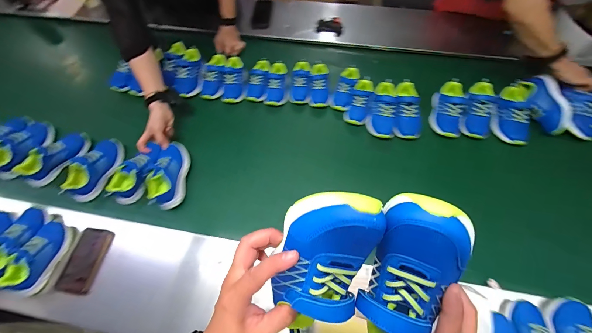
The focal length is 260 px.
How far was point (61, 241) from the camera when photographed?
670 mm

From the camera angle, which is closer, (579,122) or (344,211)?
(344,211)

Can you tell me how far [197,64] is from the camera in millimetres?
950

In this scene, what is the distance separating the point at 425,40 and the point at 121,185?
125.7cm

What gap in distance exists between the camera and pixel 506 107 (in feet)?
2.628

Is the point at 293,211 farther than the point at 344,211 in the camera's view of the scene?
Yes

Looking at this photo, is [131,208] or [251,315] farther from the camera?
[131,208]

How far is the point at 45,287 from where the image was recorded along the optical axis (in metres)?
0.632

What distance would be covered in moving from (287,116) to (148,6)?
53.9cm

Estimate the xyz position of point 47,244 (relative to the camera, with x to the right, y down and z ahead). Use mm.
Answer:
(-602, 188, 630)

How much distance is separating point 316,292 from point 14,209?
3.319ft

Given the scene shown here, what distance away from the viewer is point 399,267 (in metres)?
0.207

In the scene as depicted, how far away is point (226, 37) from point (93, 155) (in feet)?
2.041

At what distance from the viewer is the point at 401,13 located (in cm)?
107.5

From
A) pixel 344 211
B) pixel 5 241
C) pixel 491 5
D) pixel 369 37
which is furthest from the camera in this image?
pixel 369 37

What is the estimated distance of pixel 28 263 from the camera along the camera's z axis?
1.954 ft

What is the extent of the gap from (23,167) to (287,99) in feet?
2.653

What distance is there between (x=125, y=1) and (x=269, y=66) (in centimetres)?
44.8

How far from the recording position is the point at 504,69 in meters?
0.817

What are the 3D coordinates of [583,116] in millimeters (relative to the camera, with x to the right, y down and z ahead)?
(840, -146, 763)

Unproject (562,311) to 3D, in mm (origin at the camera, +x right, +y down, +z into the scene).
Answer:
(559, 304, 547)

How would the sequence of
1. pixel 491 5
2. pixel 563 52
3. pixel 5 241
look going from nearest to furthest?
1. pixel 5 241
2. pixel 563 52
3. pixel 491 5

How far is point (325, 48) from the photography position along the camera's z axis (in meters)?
1.022
